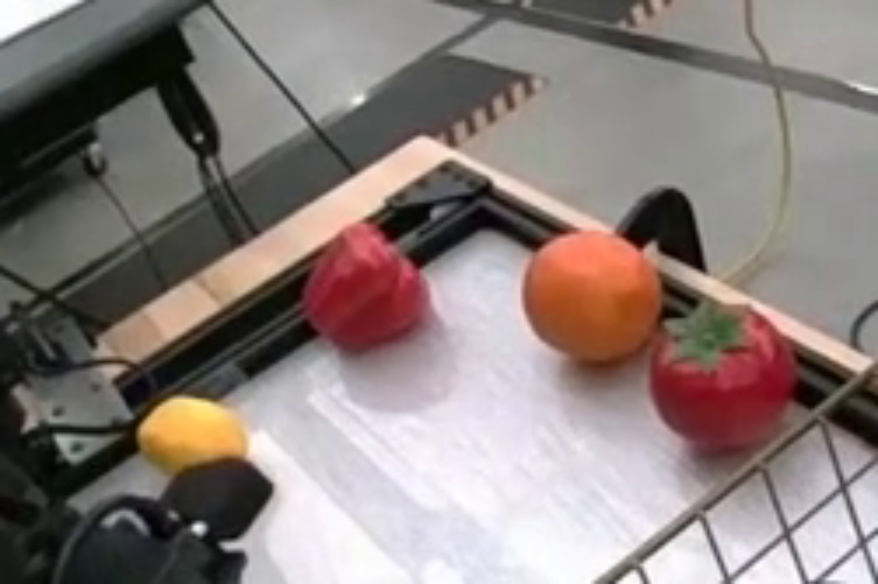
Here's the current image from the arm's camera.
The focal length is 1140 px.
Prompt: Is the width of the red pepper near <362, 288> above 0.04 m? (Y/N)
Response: Y

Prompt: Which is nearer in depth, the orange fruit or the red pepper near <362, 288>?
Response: The orange fruit

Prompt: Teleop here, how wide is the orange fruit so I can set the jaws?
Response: 0.077 m

